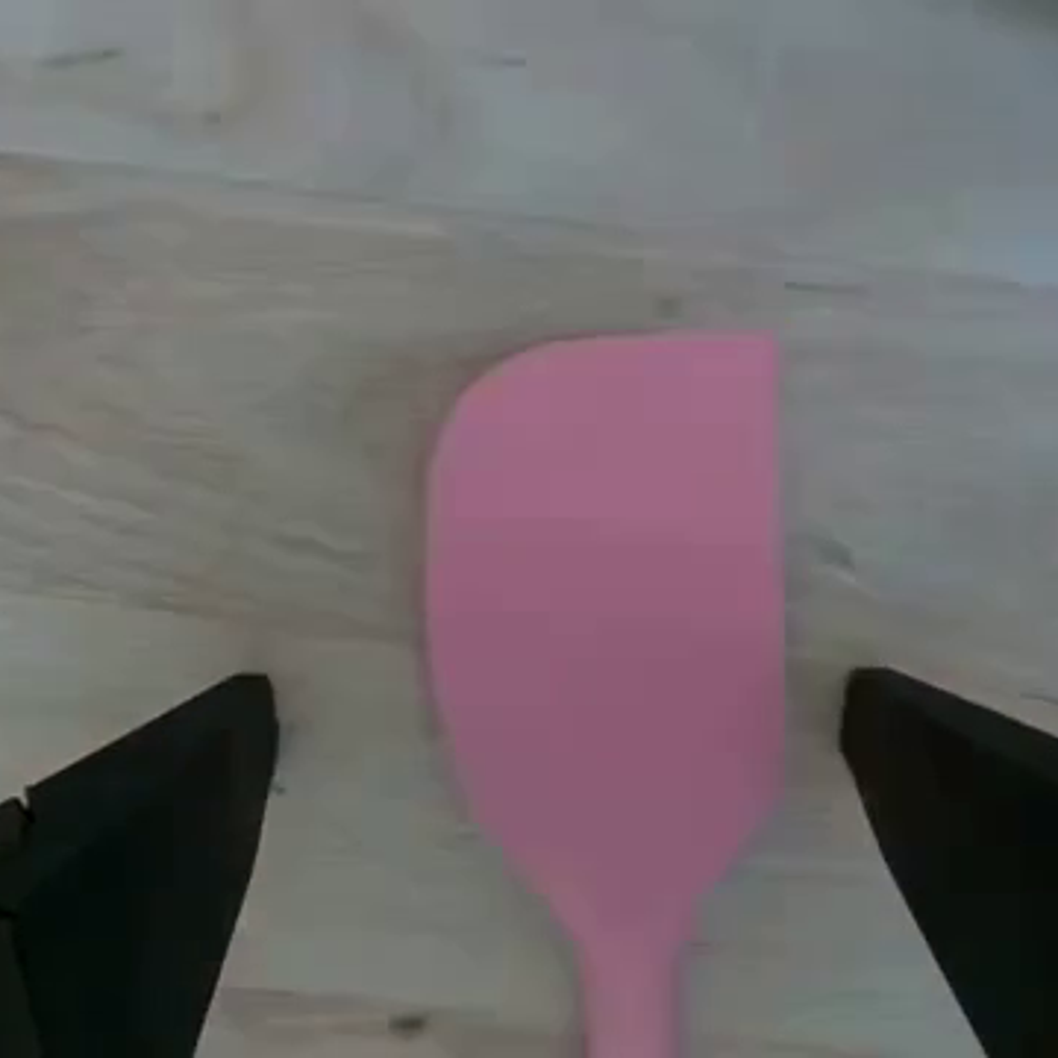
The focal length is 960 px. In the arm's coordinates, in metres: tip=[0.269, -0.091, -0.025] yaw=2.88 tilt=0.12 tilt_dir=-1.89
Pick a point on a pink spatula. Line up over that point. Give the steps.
Pink spatula: pixel (603, 636)
Going straight down, the gripper lands at: (551, 704)
Offset right in the image ≈ 0.004 m
Offset up in the image ≈ 0.013 m
Image right, in the arm's axes = (cos(yaw), sin(yaw)) = (cos(2.88), sin(2.88)) = (-0.966, 0.259)
Image up, in the arm's axes = (-sin(yaw), cos(yaw)) = (-0.259, -0.966)
Move = offset right · image right + offset up · image up = 0.004 · (-0.966, 0.259) + 0.013 · (-0.259, -0.966) = (-0.007, -0.012) m
New position = tip + move = (0.269, -0.091) + (-0.007, -0.012) = (0.262, -0.103) m
Distance to move = √((-0.007)² + (-0.012)²) = 0.014 m
Lined up before moving (within 0.02 m)? 0.014 < 0.02, so yes
